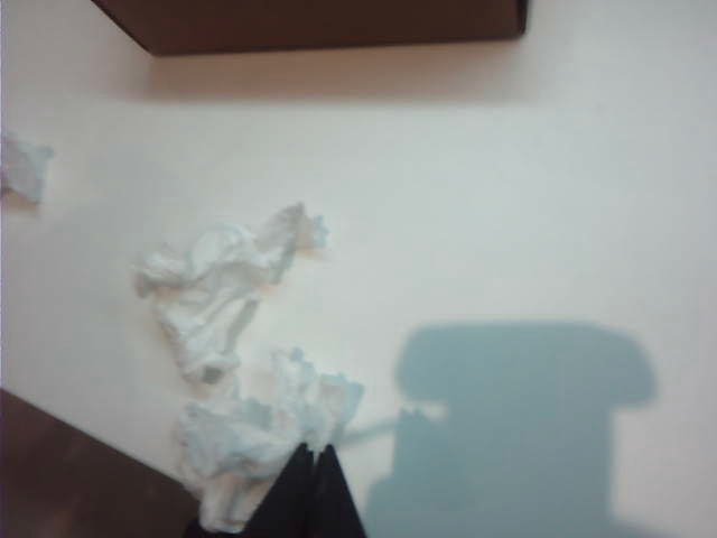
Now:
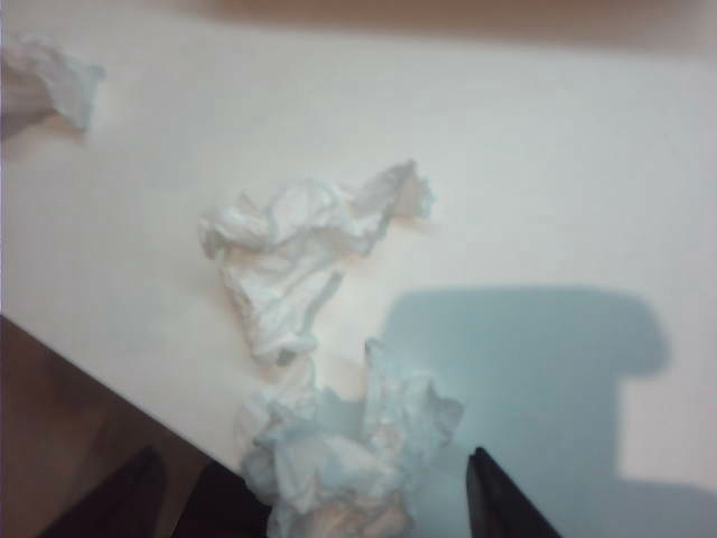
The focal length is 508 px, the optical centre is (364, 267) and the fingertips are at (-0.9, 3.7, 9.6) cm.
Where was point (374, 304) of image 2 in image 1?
[284, 321]
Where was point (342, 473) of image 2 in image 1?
[239, 446]
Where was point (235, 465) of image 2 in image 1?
[173, 471]
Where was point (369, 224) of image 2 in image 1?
[272, 257]
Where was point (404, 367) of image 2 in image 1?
[308, 368]
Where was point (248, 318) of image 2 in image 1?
[176, 344]
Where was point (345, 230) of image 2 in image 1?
[252, 263]
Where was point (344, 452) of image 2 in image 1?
[244, 432]
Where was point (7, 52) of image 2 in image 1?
out of view
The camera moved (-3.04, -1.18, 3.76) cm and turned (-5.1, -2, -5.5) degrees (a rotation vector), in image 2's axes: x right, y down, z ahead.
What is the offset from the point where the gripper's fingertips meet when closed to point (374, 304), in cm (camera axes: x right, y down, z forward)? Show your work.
In image 1: (284, 321)
Lens distortion: small
Without the rotation = (284, 321) rotated by (5.1, 2, 5.5) degrees = (300, 269)
Disparity in x = 300 - 374 = -74 px
Pixels from centre = 300 - 364 = -64 px
Depth = (focal length · move right - pixels from centre · move ahead) / disparity = (508 · (-3.04) - (-64) · 3.76) / (-74) = (-1544.32 - (-240.64)) / (-74) = -1303.68 / (-74) = 17.6 cm
Right of the camera = (x - centre x) · depth / focal length = (374 - 364) · 17.6 / 508 = 0.3 cm
Down from the camera = (y - centre y) · depth / focal length = (304 - 267) · 17.6 / 508 = 1.3 cm
Offset = (right, down, depth) - fingertips = (0.3, 1.3, 17.6) - (-0.9, 3.7, 9.6) = (1.2, -2.4, 8.0) cm
Between the fingers? no
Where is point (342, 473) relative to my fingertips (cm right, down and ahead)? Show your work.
In image 1: (239, 446)
Lens distortion: small
Without the rotation = (239, 446) rotated by (5.1, 2, 5.5) degrees = (247, 384)
Disparity in x = 247 - 342 = -95 px
Pixels from centre = 247 - 364 = -117 px
Depth = (focal length · move right - pixels from centre · move ahead) / disparity = (508 · (-3.04) - (-117) · 3.76) / (-95) = (-1544.32 - (-439.92)) / (-95) = -1104.4 / (-95) = 11.6 cm
Right of the camera = (x - centre x) · depth / focal length = (342 - 364) · 11.6 / 508 = -0.5 cm
Down from the camera = (y - centre y) · depth / focal length = (473 - 267) · 11.6 / 508 = 4.7 cm
Offset = (right, down, depth) - fingertips = (-0.5, 4.7, 11.6) - (-0.9, 3.7, 9.6) = (0.4, 1.0, 2.0) cm
Between the fingers? no
